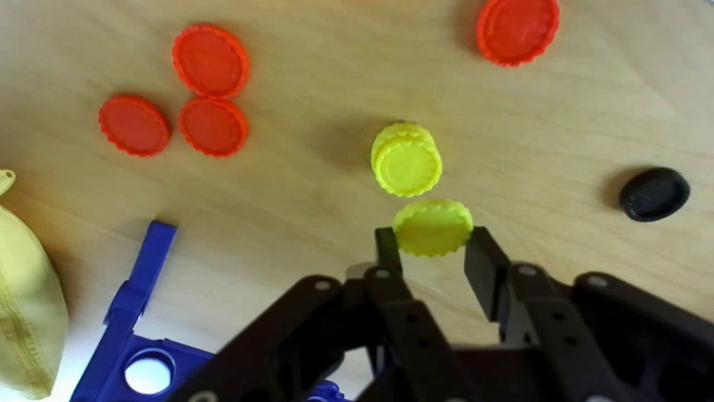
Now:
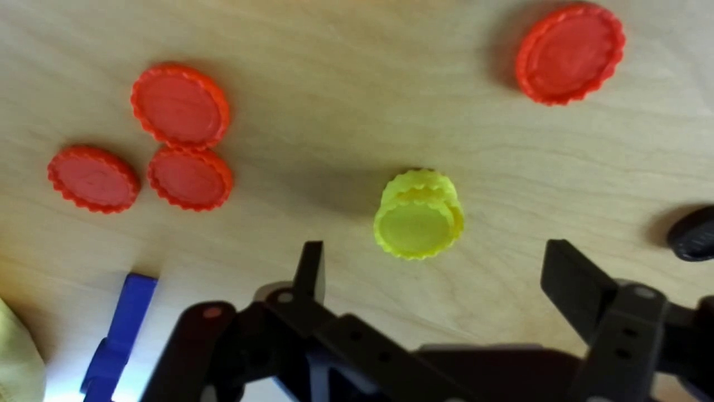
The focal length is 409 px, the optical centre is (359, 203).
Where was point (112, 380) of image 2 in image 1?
[133, 313]
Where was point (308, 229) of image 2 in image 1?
[309, 180]
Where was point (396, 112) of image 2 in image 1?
[382, 72]
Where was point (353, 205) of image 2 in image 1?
[347, 158]
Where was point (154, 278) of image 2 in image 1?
[174, 226]
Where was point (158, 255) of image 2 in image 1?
[179, 202]
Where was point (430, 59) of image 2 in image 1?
[409, 26]
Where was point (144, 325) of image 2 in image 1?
[160, 276]
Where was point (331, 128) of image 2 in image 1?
[329, 84]
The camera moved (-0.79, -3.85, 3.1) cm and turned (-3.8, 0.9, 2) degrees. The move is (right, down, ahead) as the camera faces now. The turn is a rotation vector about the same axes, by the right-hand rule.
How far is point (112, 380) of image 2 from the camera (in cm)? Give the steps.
Match in image 1: (133, 313)
Lens distortion: small
Without the rotation = (133, 313) rotated by (3.8, -0.9, -2) degrees = (132, 293)
Shift in y = 293 - 380 = -87 px
Pixels from centre = 293 - 203 = 90 px
Depth = (focal length × move down - pixels from centre × move ahead) / shift = (409 × (-3.85) - 90 × 3.1) / (-87) = (-1574.65 - 279) / (-87) = -1853.65 / (-87) = 21.3 cm
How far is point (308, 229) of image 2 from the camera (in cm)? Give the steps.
Match in image 1: (309, 180)
Lens distortion: small
Without the rotation = (309, 180) rotated by (3.8, -0.9, -2) degrees = (301, 154)
Shift in y = 154 - 229 = -75 px
Pixels from centre = 154 - 203 = -49 px
Depth = (focal length × move down - pixels from centre × move ahead) / shift = (409 × (-3.85) - (-49) × 3.1) / (-75) = (-1574.65 - (-151.9)) / (-75) = -1422.75 / (-75) = 19.0 cm
